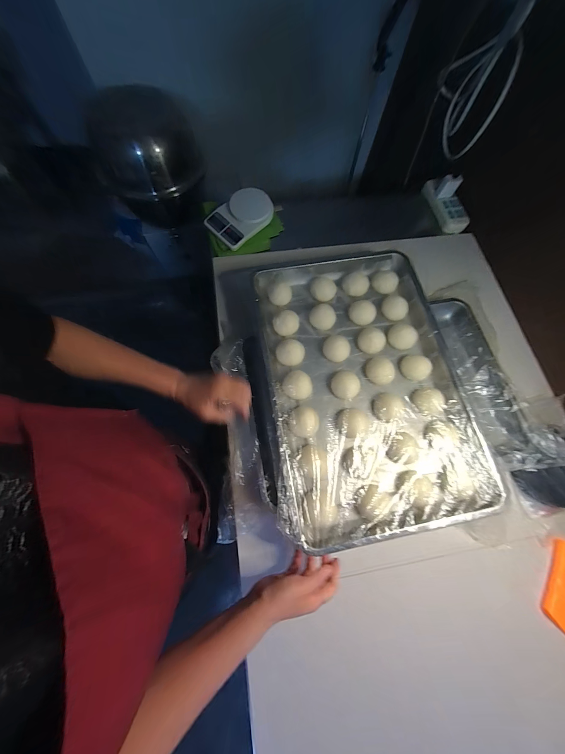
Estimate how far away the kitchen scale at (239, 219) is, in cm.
72.9
